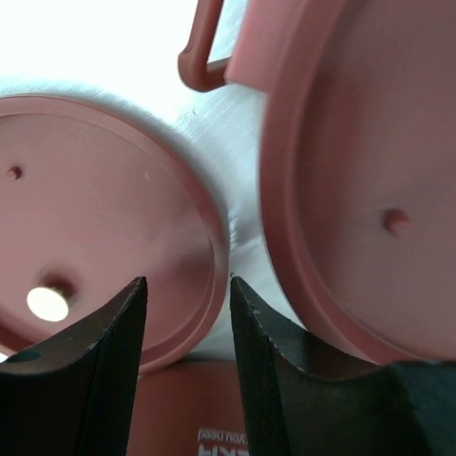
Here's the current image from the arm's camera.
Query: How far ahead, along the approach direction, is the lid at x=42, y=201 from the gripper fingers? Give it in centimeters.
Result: The lid at x=42, y=201 is 3.6 cm ahead.
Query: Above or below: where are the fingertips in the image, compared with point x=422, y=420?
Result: The fingertips appear above point x=422, y=420 in the image.
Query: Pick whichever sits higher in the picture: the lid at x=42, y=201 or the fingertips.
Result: The lid at x=42, y=201 is higher in the picture.
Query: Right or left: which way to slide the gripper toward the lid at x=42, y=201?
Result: Should be left.
